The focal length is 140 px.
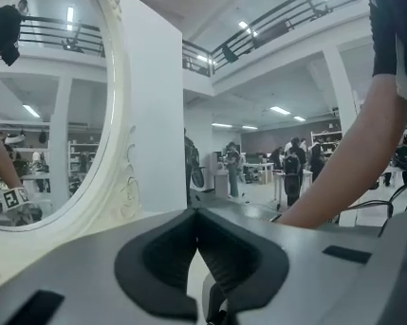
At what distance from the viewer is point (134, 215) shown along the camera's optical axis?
17.76 inches

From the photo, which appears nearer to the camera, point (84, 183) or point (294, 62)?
point (84, 183)

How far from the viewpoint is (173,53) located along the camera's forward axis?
81.9 cm

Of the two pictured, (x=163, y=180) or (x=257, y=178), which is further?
(x=257, y=178)

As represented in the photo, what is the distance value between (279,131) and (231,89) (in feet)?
8.444

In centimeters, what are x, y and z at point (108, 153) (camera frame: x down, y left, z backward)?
(-1.7, 25.8, -34.4)

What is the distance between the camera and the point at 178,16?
3230 millimetres

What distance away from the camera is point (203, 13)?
2.781 meters

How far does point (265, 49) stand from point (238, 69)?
688 millimetres

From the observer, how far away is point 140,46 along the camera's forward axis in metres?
0.640

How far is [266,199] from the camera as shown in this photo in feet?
12.708

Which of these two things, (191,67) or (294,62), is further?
(191,67)

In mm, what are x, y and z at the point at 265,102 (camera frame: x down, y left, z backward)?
(-1834, -1951, -4045)

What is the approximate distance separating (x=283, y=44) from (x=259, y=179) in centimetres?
377.7

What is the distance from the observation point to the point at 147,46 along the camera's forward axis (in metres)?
0.676

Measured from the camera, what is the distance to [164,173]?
81.7 cm

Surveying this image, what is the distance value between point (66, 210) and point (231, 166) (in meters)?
3.913
